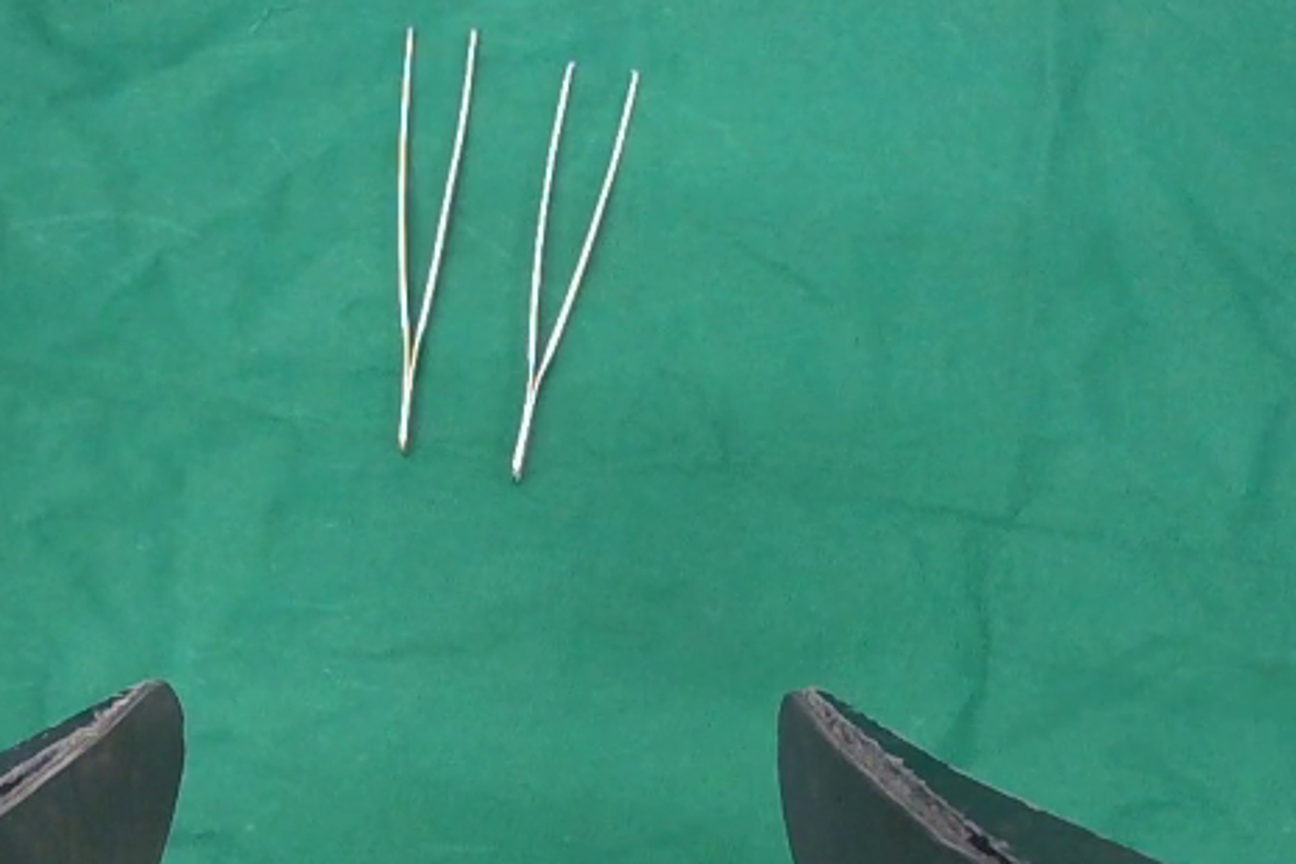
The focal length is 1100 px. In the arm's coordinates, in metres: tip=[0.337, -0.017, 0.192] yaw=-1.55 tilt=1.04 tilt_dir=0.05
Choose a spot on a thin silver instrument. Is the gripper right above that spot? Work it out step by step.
Thin silver instrument: at (408, 327)
Where the gripper would land: (538, 736)
Gap right in the image ≈ -0.041 m
Gap up in the image ≈ 0.125 m
Image right, in the arm's axes = (cos(yaw), sin(yaw)) = (cos(-1.55), sin(-1.55)) = (0.021, -1.000)
Image up, in the arm's axes = (-sin(yaw), cos(yaw)) = (1.000, 0.021)
Move = gap right * image right + gap up * image up = -0.041 * (0.021, -1.000) + 0.125 * (1.000, 0.021) = (0.124, 0.044) m
Target = tip + move = (0.337, -0.017) + (0.124, 0.044) = (0.461, 0.027) m
Distance to move = sqrt(0.124^2 + 0.044^2) = 0.132 m
Lined up (within 0.02 m)? 0.132 >= 0.02, so no
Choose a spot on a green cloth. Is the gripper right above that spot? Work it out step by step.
Green cloth: at (979, 402)
Where the gripper would land: (538, 736)
Gap right in the image ≈ 0.131 m
Gap up in the image ≈ 0.099 m
Image right, in the arm's axes = (cos(yaw), sin(yaw)) = (cos(-1.55), sin(-1.55)) = (0.021, -1.000)
Image up, in the arm's axes = (-sin(yaw), cos(yaw)) = (1.000, 0.021)
Move = gap right * image right + gap up * image up = 0.131 * (0.021, -1.000) + 0.099 * (1.000, 0.021) = (0.102, -0.129) m
Target = tip + move = (0.337, -0.017) + (0.102, -0.129) = (0.439, -0.146) m
Distance to move = sqrt(0.102^2 + (-0.129)^2) = 0.164 m
Lined up (within 0.02 m)? 0.164 >= 0.02, so no
